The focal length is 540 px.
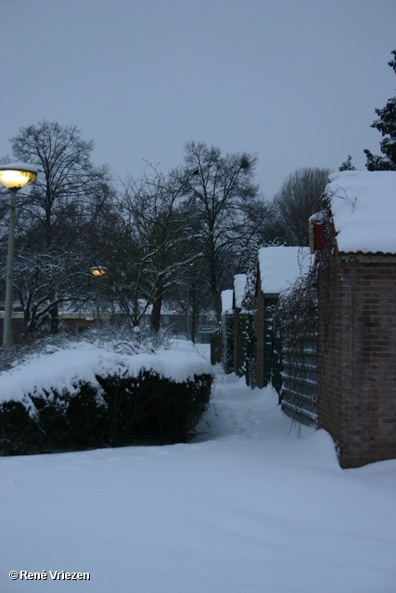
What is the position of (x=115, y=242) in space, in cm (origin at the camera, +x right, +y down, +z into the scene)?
(-215, -141, 1416)

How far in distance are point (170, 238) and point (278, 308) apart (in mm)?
5915

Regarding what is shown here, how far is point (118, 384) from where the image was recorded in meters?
6.87

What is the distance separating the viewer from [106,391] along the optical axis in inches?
273

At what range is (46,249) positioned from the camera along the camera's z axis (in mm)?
20438

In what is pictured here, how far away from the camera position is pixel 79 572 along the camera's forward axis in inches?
131

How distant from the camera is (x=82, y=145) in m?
27.2

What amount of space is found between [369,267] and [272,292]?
556 cm

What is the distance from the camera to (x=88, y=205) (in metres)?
26.2

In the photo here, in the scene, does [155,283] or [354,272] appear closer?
[354,272]

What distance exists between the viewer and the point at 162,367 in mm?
7047

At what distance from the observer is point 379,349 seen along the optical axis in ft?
19.6

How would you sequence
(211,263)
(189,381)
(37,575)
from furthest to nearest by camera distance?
(211,263)
(189,381)
(37,575)

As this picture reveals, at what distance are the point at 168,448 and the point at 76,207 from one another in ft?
66.6

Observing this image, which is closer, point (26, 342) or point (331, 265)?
point (331, 265)

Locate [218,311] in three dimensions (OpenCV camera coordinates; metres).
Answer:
(1.13, 0.85, 30.12)

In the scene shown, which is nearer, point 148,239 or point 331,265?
point 331,265

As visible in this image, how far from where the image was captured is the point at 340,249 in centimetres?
590

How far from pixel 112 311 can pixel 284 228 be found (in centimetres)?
2280

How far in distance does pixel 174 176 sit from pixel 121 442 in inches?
594

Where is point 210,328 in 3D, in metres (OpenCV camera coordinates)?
(1.39, 3.69, 62.81)

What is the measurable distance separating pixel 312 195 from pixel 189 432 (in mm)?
3898

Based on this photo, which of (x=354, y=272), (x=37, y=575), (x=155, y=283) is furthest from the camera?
(x=155, y=283)
